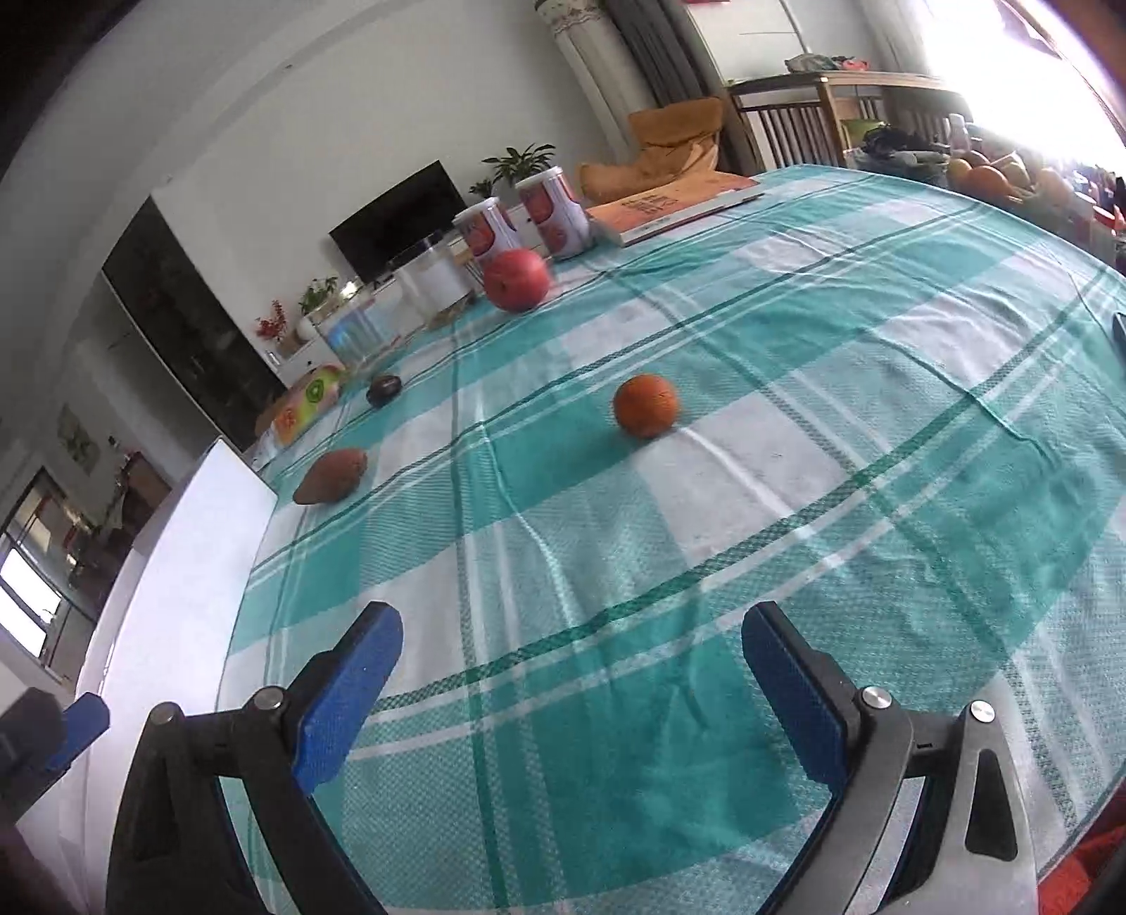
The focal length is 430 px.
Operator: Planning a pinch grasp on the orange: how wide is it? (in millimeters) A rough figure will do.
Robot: About 33 millimetres
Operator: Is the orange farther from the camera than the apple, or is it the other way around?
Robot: The apple
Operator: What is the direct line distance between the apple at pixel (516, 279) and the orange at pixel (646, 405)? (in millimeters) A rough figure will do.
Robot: About 264 millimetres
